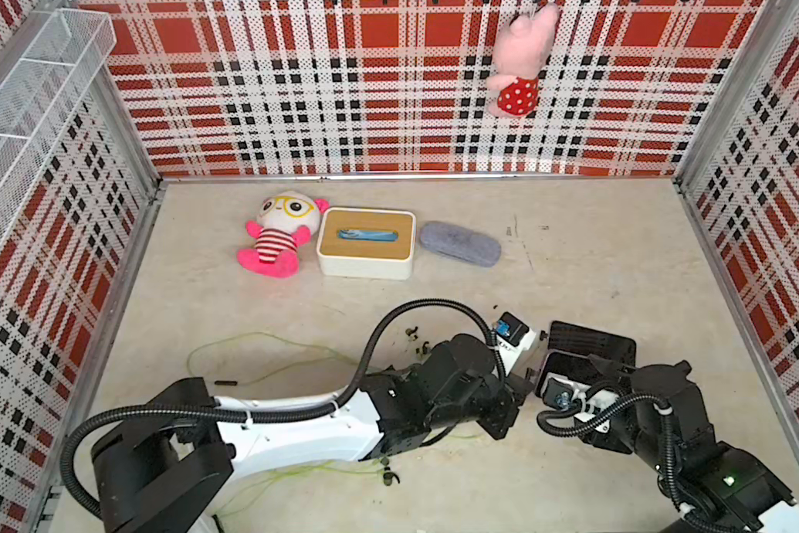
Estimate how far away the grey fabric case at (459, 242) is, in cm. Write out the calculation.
Endpoints: (418, 232), (500, 253)
Real size ≈ 16.3 cm
Size in the image = √((500 − 418)² + (253 − 232)²) = 85 px
Focal length ≈ 560 px
Distance = focal length × real size ÷ size in the image = 560 × 16.3 ÷ 85 = 107.4 cm
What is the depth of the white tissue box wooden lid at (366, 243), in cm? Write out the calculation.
Endpoints: (316, 241), (415, 245)
Real size ≈ 18.4 cm
Size in the image = √((415 − 316)² + (245 − 241)²) = 99 px
Distance = focal length × real size ÷ size in the image = 560 × 18.4 ÷ 99 = 104.1 cm
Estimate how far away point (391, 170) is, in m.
1.27
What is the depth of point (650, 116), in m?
1.16
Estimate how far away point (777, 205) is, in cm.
98.9
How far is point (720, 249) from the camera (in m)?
1.17
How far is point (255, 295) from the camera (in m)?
1.05
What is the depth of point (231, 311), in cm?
103.5
